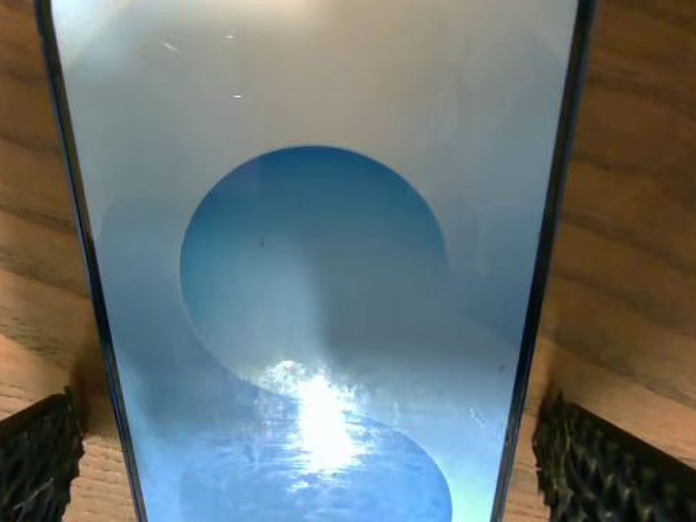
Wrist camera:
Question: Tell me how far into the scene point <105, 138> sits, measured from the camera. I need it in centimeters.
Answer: ~7 centimeters

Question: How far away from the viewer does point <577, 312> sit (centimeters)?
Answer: ~9 centimeters

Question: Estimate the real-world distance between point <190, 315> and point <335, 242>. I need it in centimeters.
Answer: ~3 centimeters

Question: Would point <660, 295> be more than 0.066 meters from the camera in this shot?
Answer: yep

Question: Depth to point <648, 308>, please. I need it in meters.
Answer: ~0.09 meters

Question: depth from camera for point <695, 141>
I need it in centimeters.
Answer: ~8 centimeters

